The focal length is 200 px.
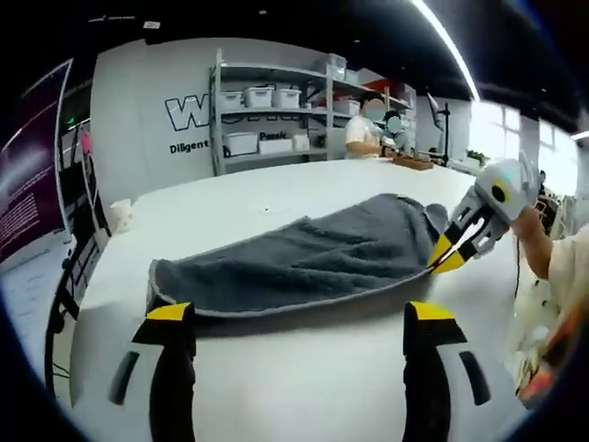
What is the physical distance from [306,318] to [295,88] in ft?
10.724

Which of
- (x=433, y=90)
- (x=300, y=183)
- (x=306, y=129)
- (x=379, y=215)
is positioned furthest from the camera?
(x=433, y=90)

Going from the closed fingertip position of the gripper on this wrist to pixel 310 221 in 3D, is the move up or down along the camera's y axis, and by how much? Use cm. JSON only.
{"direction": "up", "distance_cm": 4.9}

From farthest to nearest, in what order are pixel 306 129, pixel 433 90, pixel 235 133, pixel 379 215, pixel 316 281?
pixel 433 90 > pixel 306 129 > pixel 235 133 > pixel 379 215 > pixel 316 281

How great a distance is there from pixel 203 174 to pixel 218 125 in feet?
2.885

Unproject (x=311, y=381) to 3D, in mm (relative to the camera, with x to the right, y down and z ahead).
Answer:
(12, 152, 138)

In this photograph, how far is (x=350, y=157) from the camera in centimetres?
152.5

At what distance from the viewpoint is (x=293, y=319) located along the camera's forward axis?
0.212 m

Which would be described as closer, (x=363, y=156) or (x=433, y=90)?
(x=363, y=156)

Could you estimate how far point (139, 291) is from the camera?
0.224 m

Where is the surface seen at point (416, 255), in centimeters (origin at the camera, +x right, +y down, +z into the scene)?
(20.5, 6.1, 29.2)

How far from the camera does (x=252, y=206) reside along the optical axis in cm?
54.3

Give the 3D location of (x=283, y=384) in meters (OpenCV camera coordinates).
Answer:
(-0.014, 0.154, 0.135)

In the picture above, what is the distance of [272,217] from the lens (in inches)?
18.54

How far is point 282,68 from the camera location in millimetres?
1835

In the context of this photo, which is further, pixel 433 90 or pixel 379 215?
pixel 433 90

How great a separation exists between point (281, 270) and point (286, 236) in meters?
0.131

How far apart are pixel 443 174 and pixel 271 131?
2.373 metres

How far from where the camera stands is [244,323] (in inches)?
7.99

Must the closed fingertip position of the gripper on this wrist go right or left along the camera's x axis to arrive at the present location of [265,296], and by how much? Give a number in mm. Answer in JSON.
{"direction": "left", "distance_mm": 40}

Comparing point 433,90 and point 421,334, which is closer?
point 421,334

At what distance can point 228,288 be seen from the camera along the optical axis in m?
0.238

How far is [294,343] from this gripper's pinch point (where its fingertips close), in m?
0.099

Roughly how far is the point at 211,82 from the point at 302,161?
192.1 cm

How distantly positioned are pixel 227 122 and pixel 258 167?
2.591 feet

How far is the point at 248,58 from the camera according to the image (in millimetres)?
2020

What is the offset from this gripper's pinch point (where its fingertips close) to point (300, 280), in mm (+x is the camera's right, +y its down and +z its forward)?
(5, 27, 120)
